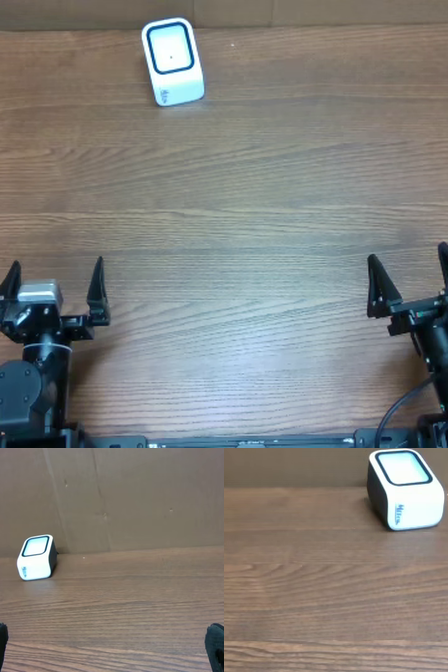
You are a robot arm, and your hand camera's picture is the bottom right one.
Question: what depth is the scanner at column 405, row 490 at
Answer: 44.9 centimeters

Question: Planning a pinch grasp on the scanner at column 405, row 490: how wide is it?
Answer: 11.6 centimeters

